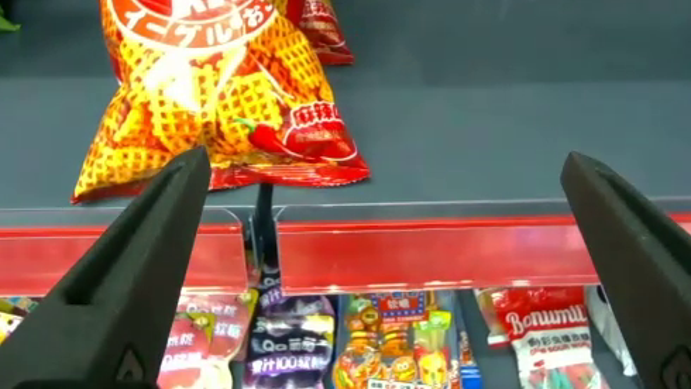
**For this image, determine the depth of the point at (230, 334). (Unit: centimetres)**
about 46.7 cm

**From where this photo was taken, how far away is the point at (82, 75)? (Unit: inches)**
about 11.1 in

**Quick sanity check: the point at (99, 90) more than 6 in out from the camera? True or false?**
true

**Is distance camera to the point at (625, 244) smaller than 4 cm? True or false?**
false

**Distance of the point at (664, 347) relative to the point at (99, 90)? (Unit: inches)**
about 11.5 in

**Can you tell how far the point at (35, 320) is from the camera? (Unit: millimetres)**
about 72 mm

